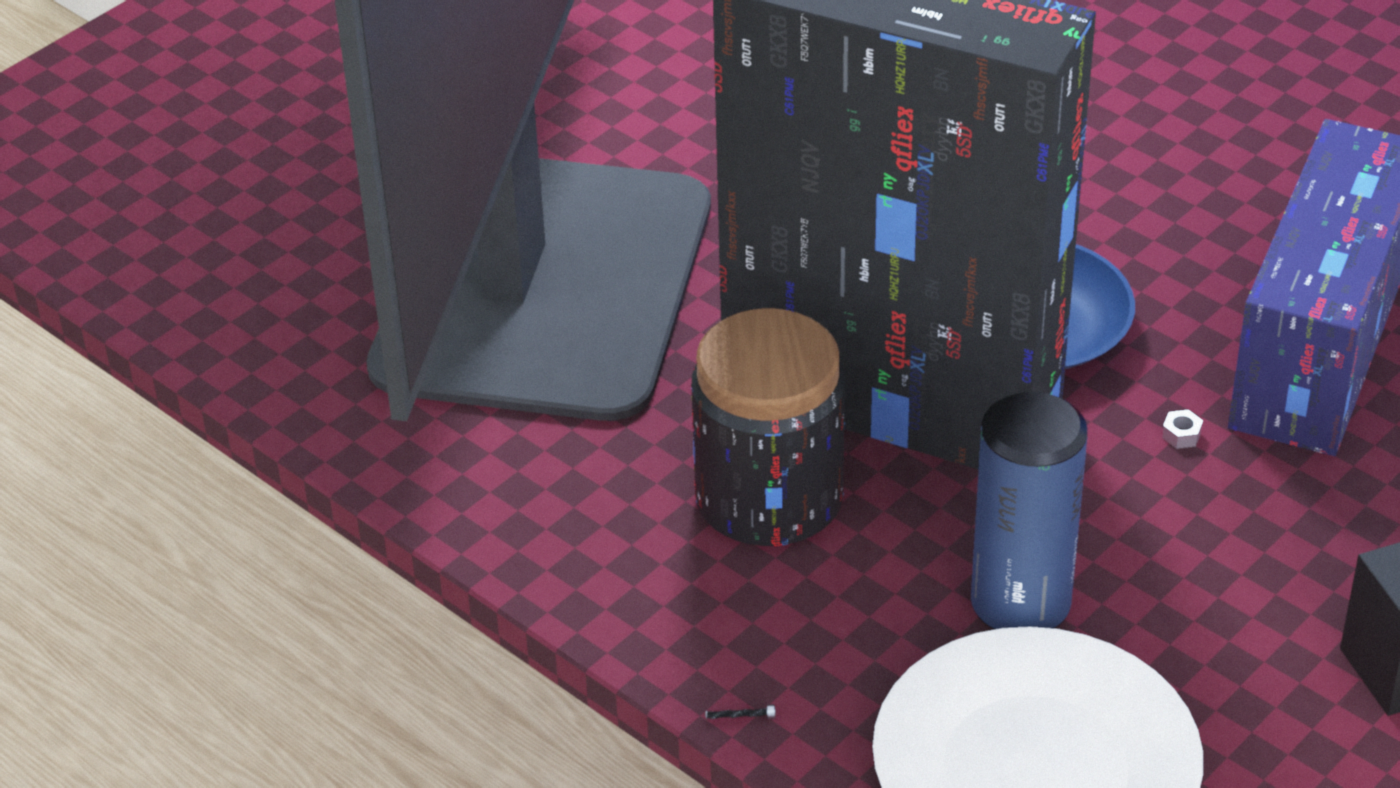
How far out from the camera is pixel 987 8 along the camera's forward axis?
55.98 inches

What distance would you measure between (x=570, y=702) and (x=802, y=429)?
3.635 feet

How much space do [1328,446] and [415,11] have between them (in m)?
0.58

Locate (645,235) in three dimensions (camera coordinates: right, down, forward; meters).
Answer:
(-0.033, -0.096, 1.722)

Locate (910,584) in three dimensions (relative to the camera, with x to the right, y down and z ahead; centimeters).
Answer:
(11.3, 10.2, 152.0)

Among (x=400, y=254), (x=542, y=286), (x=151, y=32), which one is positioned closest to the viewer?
(x=400, y=254)

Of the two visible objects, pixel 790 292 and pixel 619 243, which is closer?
pixel 790 292

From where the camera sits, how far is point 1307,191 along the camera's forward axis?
1.60 m

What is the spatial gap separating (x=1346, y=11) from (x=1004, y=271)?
53.0 centimetres

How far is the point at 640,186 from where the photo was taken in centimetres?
175.6

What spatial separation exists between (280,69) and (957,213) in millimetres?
589

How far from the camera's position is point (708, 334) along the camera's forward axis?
4.939 ft

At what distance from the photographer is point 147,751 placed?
251.4 centimetres

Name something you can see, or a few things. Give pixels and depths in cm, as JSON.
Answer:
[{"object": "nut", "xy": [1182, 423], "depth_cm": 159.9}, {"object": "jar", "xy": [768, 427], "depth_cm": 147.7}]

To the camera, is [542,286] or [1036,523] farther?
[542,286]

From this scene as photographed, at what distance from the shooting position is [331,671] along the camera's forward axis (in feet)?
8.46

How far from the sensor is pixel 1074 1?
1.91m

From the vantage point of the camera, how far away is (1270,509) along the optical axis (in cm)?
155.4
